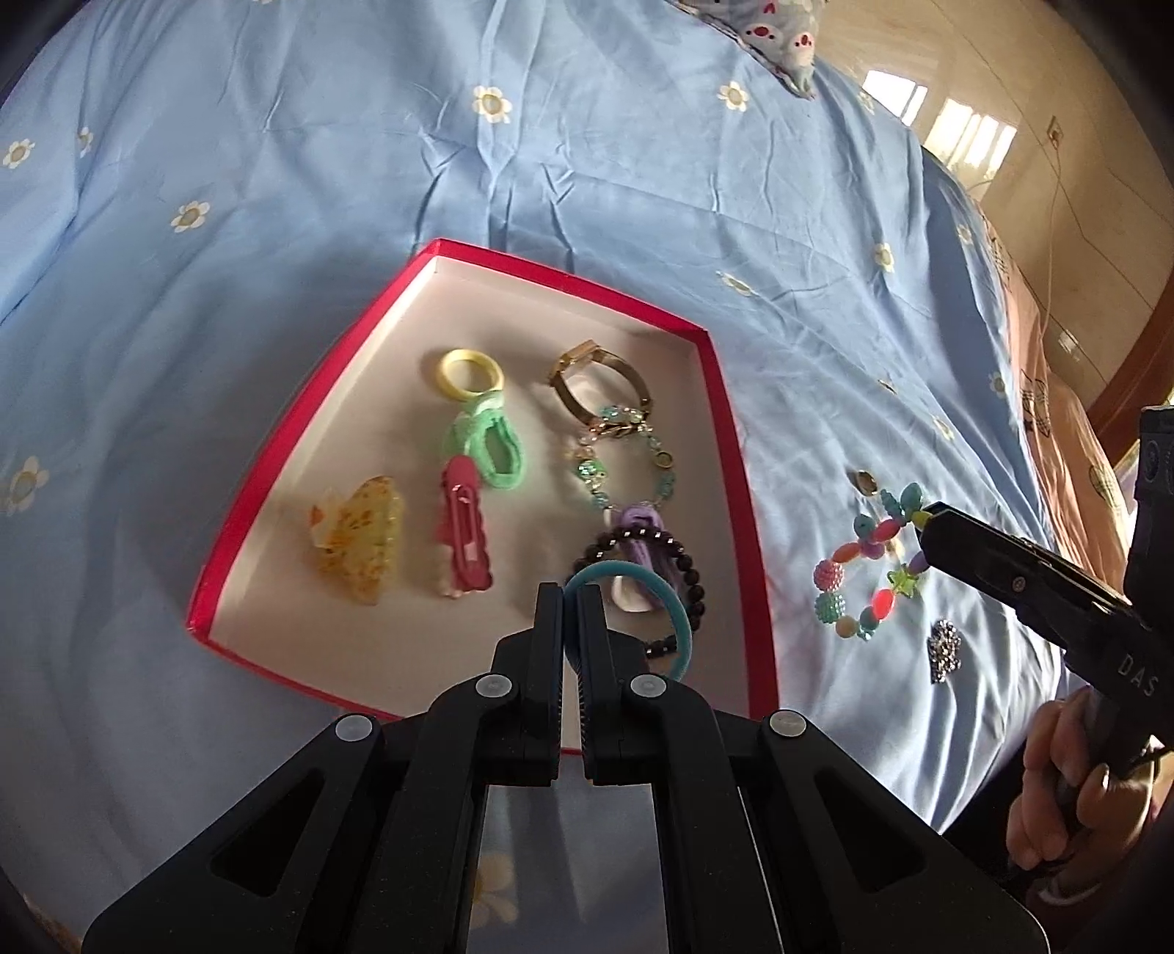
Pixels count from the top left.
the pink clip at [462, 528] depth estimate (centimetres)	17.5
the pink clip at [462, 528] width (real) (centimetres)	1.8
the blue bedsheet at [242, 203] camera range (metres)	0.295
